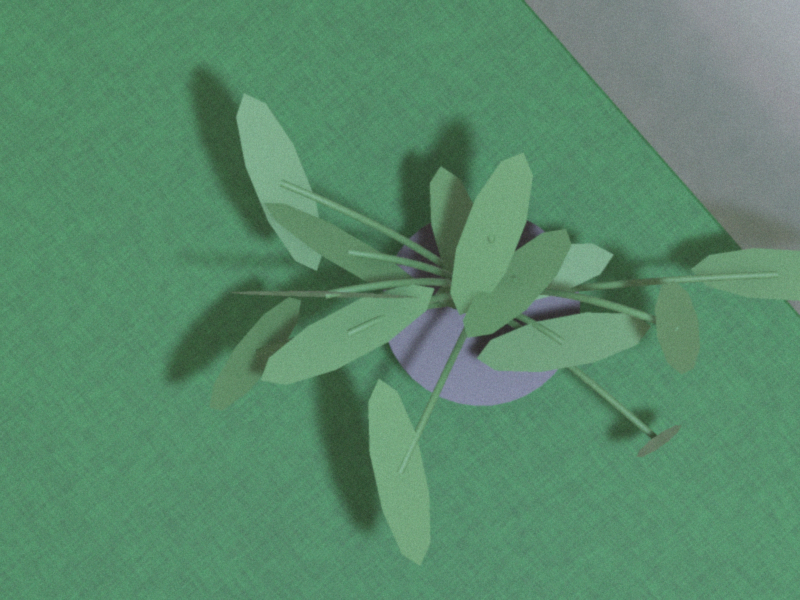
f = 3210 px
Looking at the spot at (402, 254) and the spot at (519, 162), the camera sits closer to the spot at (519, 162).
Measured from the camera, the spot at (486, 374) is 1.9 m away.
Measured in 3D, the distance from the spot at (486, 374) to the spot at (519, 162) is 0.3 m.
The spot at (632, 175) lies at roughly 2.0 m from the camera.
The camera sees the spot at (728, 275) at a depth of 1.8 m.
